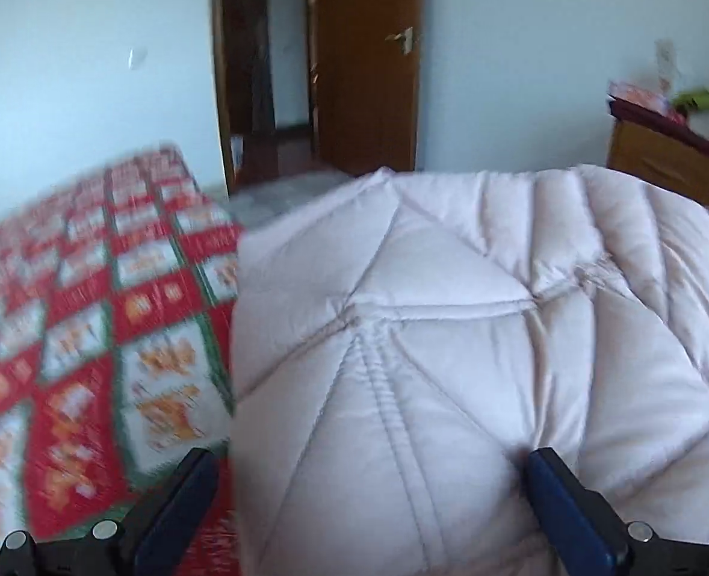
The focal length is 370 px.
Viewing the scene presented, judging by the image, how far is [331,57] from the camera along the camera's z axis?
2.12 m

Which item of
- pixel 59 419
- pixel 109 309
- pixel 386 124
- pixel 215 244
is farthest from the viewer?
pixel 386 124

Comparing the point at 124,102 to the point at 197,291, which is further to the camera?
the point at 124,102

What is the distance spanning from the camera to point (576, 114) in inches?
45.18

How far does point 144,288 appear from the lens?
0.31m

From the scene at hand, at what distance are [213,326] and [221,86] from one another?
207.2cm

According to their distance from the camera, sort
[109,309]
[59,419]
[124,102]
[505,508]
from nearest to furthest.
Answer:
[505,508] < [59,419] < [109,309] < [124,102]

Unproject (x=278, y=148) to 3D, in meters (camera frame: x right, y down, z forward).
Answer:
(-0.712, -1.329, 3.277)

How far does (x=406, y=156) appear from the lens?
6.416 ft

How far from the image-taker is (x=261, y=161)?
9.386 feet

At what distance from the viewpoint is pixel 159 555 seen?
6.0cm

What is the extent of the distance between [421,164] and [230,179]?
1.13 m

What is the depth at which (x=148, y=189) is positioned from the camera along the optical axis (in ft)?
1.87

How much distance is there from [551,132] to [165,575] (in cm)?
165.2

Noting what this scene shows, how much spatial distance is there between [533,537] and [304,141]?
12.452ft

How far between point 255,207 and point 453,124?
1135mm

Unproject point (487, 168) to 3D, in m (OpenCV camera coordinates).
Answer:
(0.627, -0.592, 1.647)

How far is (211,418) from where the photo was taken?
19.1 cm

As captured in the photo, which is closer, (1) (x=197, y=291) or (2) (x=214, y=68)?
(1) (x=197, y=291)

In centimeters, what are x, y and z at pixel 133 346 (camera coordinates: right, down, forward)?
(-16.7, 3.8, 24.3)

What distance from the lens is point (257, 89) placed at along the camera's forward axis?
3260 mm

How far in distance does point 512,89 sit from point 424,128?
1.997 ft
